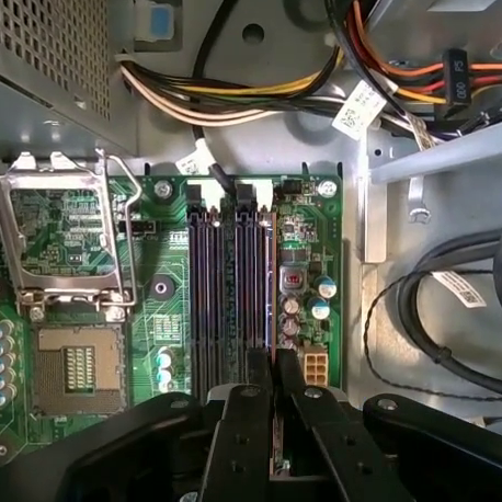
camera range to the open processor socket = 19.3 centimetres
lens-to-green motherboard distance = 19.2 centimetres
the open processor socket real width = 3.8 centimetres
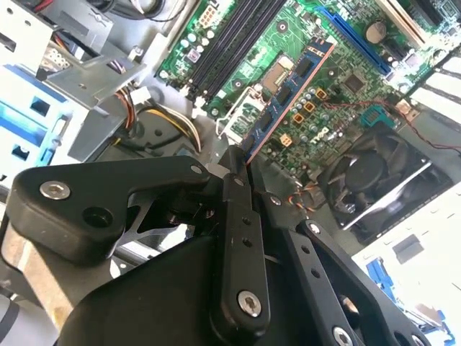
camera range to the fan = 26.5 centimetres
lens-to-ram distance = 14.1 centimetres
the fan real width = 8.9 centimetres
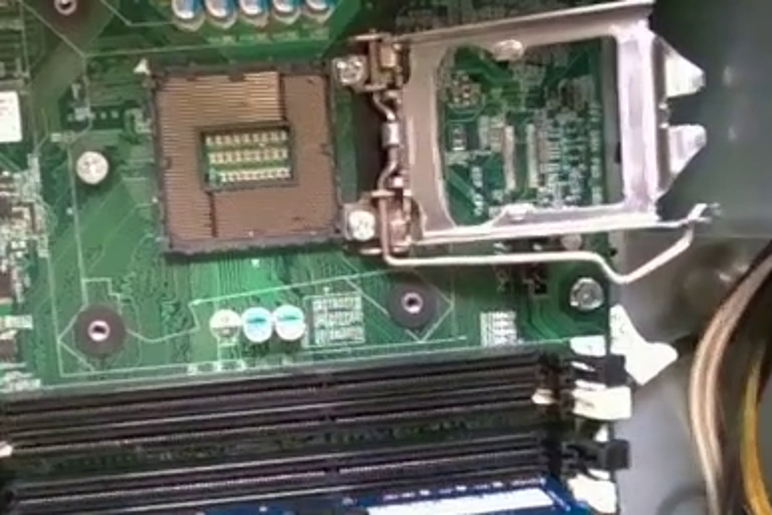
camera range to the open processor socket = 18.2 centimetres
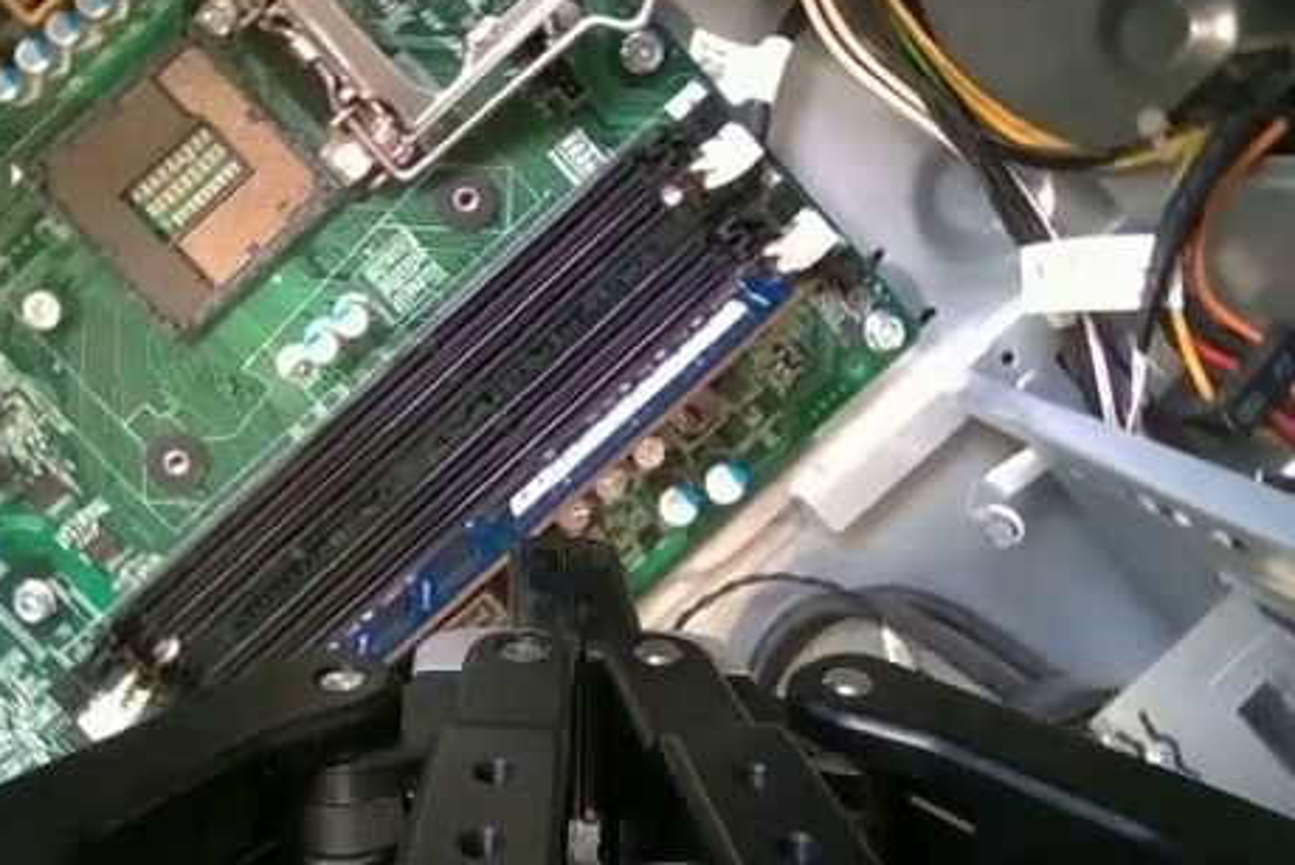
camera range to the ram = 18.7 centimetres
